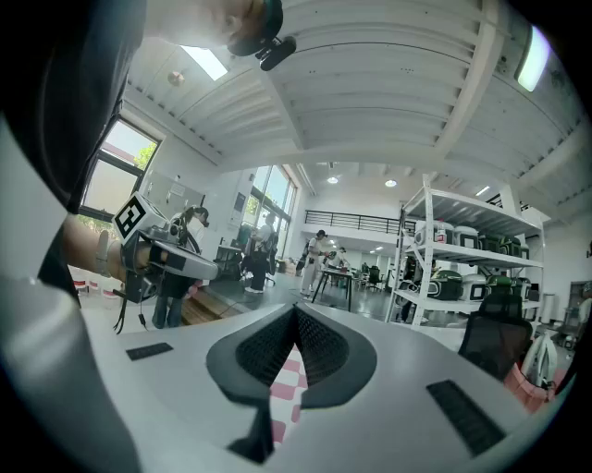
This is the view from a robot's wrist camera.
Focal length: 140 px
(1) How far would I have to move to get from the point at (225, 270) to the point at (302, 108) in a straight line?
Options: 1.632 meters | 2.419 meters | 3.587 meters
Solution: 3.587 meters
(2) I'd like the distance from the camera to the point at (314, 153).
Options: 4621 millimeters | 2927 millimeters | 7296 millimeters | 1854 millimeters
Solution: 1854 millimeters
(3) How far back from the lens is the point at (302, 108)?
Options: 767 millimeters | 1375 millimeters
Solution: 1375 millimeters
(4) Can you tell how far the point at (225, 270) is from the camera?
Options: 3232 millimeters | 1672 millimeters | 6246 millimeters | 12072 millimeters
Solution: 3232 millimeters
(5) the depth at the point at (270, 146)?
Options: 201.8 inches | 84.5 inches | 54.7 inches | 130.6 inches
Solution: 84.5 inches
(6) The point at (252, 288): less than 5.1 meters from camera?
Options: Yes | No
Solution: Yes
